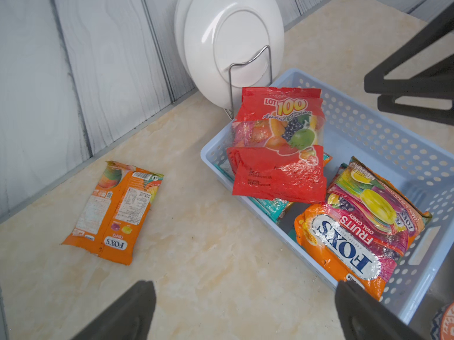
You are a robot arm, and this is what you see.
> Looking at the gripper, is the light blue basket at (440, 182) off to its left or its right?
right
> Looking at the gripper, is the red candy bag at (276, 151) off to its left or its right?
right
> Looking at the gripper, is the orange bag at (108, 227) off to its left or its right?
left
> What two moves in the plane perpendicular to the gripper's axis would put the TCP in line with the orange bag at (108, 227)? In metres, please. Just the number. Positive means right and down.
-0.235, 0.151
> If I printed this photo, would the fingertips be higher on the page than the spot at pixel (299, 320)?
yes
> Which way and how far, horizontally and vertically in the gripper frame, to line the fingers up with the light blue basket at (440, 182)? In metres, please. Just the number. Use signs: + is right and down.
0.318, 0.061
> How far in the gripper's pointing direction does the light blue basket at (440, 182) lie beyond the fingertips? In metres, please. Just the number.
0.208
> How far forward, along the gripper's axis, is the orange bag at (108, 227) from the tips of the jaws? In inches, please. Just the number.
8.3
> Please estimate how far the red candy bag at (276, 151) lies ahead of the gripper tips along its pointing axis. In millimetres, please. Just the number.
186
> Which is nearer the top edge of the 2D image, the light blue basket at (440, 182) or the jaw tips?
the light blue basket at (440, 182)
